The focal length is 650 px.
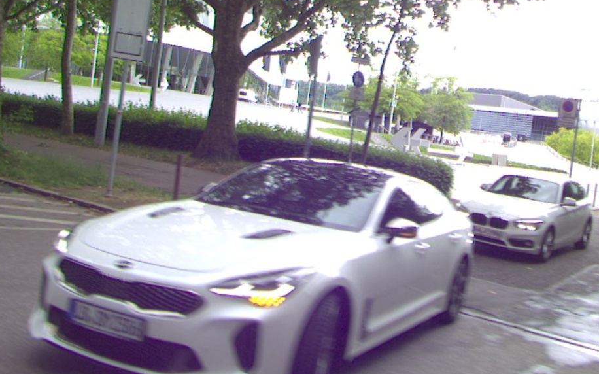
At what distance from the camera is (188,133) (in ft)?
76.7

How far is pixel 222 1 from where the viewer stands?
20722 millimetres

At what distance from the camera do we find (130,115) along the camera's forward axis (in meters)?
25.9

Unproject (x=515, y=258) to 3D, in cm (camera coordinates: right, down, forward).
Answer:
(375, 121, 1085)

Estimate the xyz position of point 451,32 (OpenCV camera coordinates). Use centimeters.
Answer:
(438, -426, 1792)

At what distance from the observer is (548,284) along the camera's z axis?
8905 millimetres

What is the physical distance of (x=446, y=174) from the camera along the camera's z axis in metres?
19.2

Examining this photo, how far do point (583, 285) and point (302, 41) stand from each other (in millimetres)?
14612

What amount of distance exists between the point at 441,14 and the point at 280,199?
12.6m

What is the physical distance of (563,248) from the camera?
12.2 metres

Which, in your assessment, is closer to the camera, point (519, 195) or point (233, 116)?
point (519, 195)

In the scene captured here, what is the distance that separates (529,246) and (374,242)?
673 centimetres

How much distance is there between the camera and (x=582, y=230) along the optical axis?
12316 millimetres

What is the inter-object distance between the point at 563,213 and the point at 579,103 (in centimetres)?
1088

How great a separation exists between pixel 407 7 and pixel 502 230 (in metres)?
8.32

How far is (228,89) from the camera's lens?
67.3 ft

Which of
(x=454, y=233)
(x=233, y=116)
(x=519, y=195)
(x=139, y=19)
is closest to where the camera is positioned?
(x=454, y=233)

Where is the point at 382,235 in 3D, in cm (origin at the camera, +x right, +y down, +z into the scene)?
(62, 35, 470)

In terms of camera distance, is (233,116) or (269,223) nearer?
(269,223)

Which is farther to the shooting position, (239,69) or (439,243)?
(239,69)

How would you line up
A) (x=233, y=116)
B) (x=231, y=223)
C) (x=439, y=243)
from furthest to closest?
1. (x=233, y=116)
2. (x=439, y=243)
3. (x=231, y=223)

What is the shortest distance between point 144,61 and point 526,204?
7241 mm

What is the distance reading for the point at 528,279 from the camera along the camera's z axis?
9.13 meters
